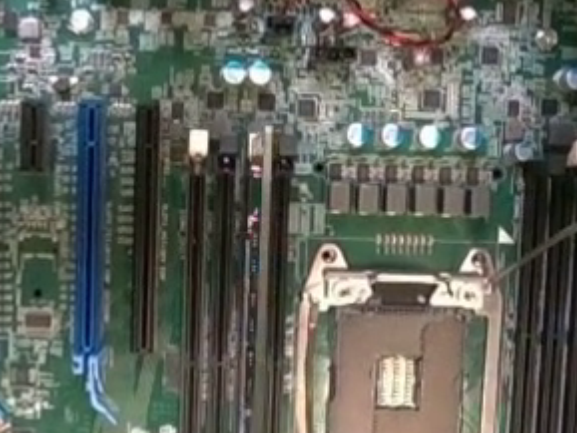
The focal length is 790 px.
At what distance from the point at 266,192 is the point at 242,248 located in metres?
0.023

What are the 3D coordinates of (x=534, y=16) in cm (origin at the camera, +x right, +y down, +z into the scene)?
(8.9, -7.3, 30.6)

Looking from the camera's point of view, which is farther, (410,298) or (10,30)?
(410,298)

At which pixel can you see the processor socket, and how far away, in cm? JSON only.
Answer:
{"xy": [398, 374], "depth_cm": 30.1}

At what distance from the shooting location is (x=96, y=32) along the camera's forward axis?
0.283 metres

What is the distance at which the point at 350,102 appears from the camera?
297 mm

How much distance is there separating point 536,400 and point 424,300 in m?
0.059

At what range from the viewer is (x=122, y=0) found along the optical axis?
0.931 feet

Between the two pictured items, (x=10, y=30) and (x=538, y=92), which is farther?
(x=538, y=92)

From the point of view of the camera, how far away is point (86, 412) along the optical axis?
28.6 cm

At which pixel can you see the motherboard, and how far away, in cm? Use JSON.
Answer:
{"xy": [26, 304], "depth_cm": 28.2}

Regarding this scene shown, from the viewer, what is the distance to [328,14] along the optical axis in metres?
0.282

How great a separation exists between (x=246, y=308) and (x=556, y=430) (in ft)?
0.422

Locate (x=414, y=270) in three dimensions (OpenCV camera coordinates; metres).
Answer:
(0.046, 0.020, 0.302)

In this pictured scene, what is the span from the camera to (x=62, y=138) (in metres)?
0.281

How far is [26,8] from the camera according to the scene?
27.9cm

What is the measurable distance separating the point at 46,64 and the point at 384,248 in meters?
0.142

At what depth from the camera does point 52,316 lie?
0.283 meters

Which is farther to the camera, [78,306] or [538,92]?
[538,92]
